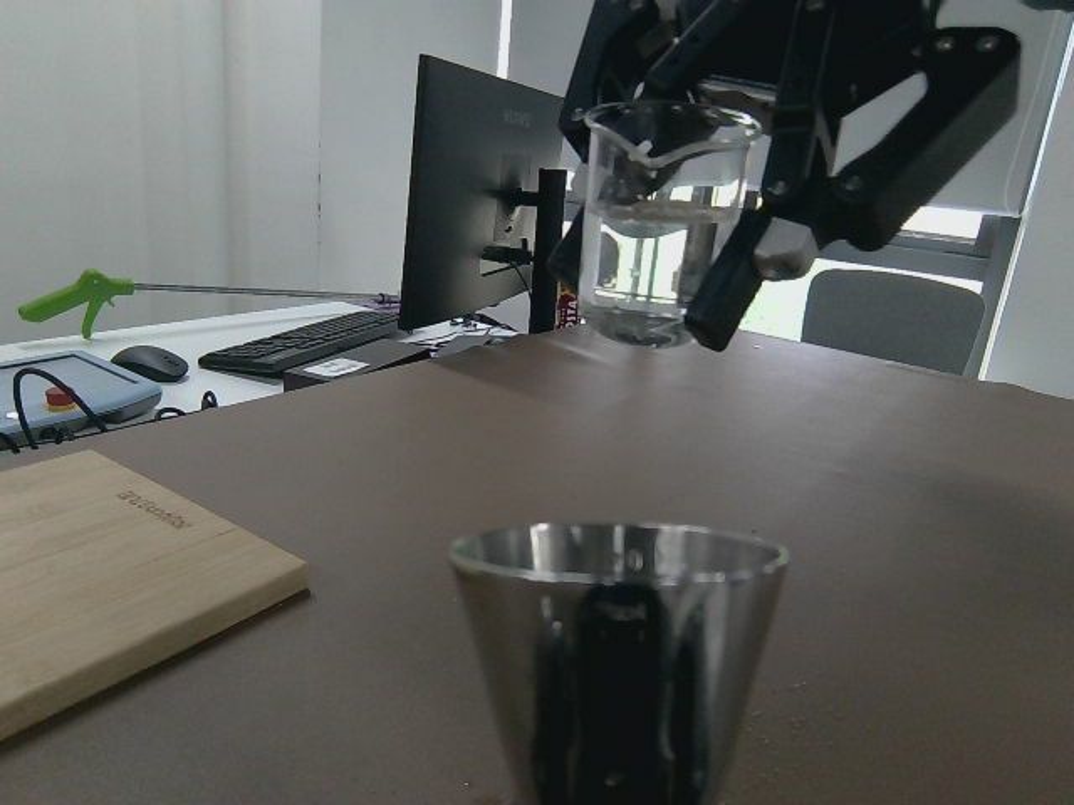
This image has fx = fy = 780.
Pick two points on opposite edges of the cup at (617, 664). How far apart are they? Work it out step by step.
Real size ≈ 5.0 cm
Opposite edges: (482, 664), (754, 664)
Size in the image = 754 - 482 = 272 px
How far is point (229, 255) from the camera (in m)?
2.56
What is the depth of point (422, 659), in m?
0.40
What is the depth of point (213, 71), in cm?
237.4
